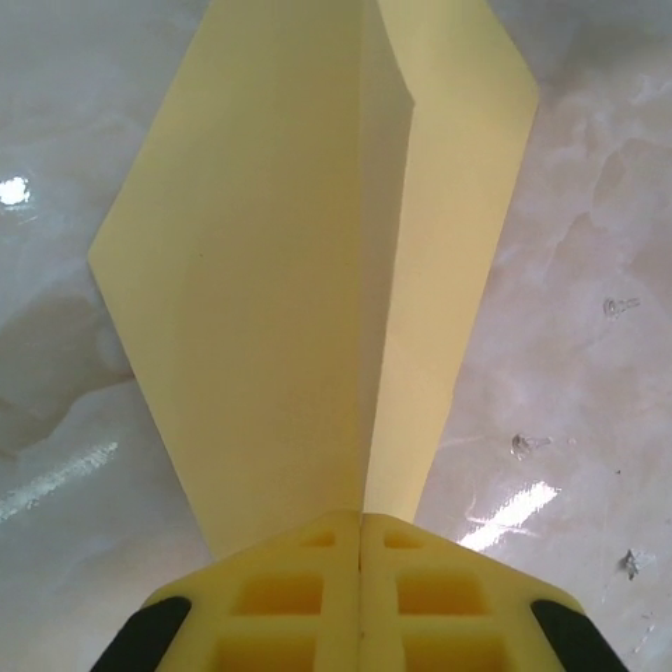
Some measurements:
the paper at (291, 252) alignment move from the gripper's centerline (centimeters; positive means right and down): [-1.7, -3.2]
tool tip to the paper at (291, 252) along axis (centimeters): 6.2
